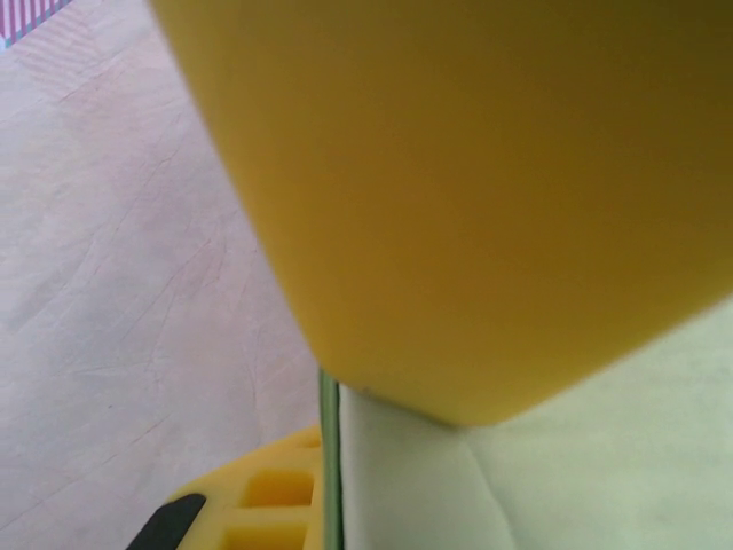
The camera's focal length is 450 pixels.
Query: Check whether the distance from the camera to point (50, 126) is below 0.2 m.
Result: no
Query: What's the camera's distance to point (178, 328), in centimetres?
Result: 17.3 cm
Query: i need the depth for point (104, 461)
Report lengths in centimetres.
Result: 14.5 cm
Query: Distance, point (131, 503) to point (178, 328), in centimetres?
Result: 6.2 cm
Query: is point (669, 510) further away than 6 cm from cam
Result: yes
